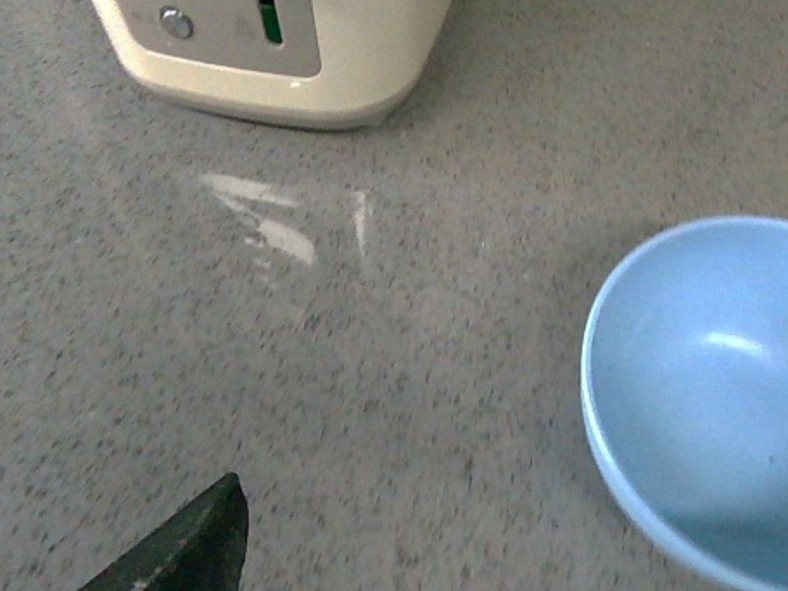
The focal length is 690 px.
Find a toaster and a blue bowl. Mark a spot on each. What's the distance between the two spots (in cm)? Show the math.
Toaster: at (280, 25), depth ~ 26.4 cm
Blue bowl: at (761, 356), depth ~ 26.8 cm
Offset in the image plane ~ 22.6 cm
Depth offset = 26.8 - 26.4 = 0.4 cm
Distance = sqrt(offset in the image plane**2 + depth offset**2) = sqrt(22.6**2 + 0.4**2) = 22.6 cm
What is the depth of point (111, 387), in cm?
26.4
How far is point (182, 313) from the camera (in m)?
0.282
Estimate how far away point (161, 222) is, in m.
0.305
